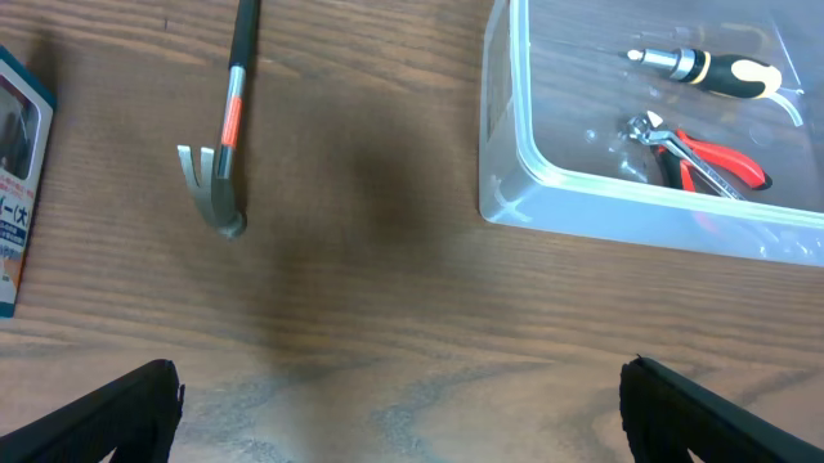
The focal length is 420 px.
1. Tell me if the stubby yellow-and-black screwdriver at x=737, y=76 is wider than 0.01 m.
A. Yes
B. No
A
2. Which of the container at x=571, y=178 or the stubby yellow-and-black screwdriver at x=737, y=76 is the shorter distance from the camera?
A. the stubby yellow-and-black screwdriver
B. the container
B
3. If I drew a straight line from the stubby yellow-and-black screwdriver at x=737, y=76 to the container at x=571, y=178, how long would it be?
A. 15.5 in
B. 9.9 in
B
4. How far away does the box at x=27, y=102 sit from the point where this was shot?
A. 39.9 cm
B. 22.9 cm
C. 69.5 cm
B
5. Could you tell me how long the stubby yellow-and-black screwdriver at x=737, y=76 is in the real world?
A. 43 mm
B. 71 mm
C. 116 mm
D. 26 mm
C
